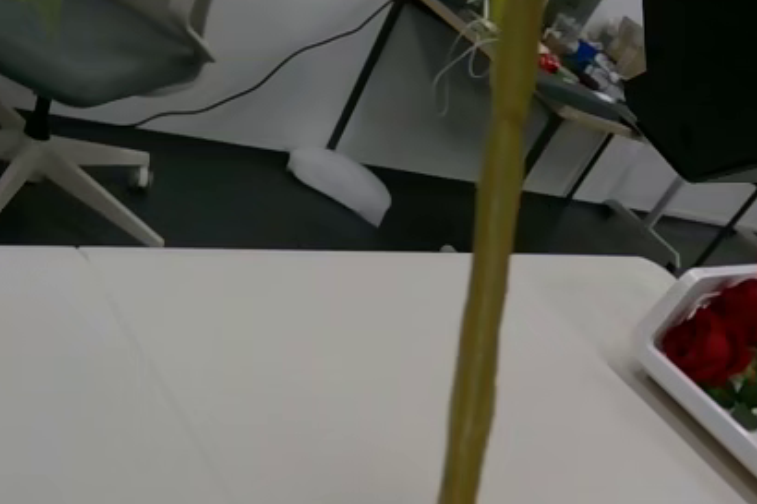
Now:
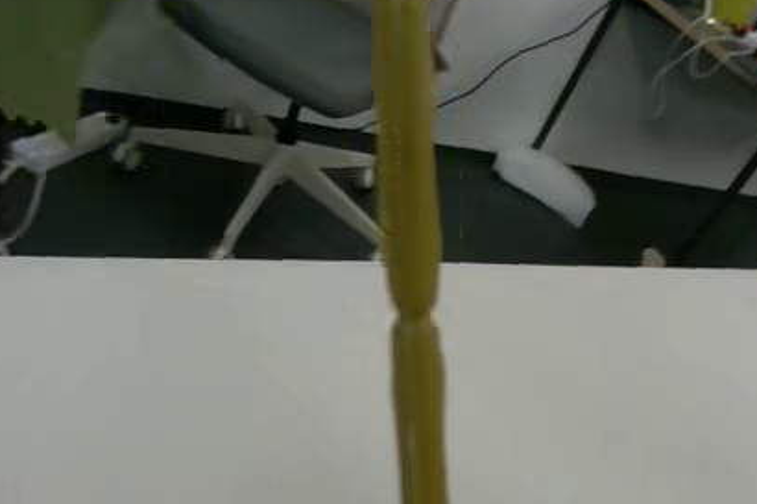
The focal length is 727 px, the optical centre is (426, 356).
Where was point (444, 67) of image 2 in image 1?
[207, 57]
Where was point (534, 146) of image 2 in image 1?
[328, 147]
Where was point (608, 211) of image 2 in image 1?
[402, 209]
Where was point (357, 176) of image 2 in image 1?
[130, 175]
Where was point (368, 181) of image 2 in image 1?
[143, 180]
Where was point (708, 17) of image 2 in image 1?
[485, 21]
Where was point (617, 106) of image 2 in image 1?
[409, 106]
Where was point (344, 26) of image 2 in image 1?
[93, 10]
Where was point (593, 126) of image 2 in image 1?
[387, 126]
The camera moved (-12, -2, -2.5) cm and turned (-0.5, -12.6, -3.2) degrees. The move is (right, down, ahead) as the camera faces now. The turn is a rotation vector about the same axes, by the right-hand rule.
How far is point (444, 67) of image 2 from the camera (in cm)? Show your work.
Same point in image 1: (207, 57)
Lens distortion: small
Corrected for the turn = (207, 57) rotated by (0.5, 12.6, 3.2) degrees = (389, 54)
Shift in x = 389 − 444 = -55 px
Pixels from centre = 389 − 426 = -37 px
Depth = (focal length × move right − pixels from centre × move ahead) / shift = (727 × (-12) − (-37) × (-2.5)) / (-55) = (-8724 − 92.5) / (-55) = -8816.5 / (-55) = 160.3 cm
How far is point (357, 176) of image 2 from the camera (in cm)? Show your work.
Same point in image 1: (130, 175)
Lens distortion: small
Corrected for the turn = (130, 175) rotated by (0.5, 12.6, 3.2) degrees = (313, 168)
Shift in x = 313 − 357 = -44 px
Pixels from centre = 313 − 426 = -113 px
Depth = (focal length × move right − pixels from centre × move ahead) / shift = (727 × (-12) − (-113) × (-2.5)) / (-44) = (-8724 − 282.5) / (-44) = -9006.5 / (-44) = 204.7 cm
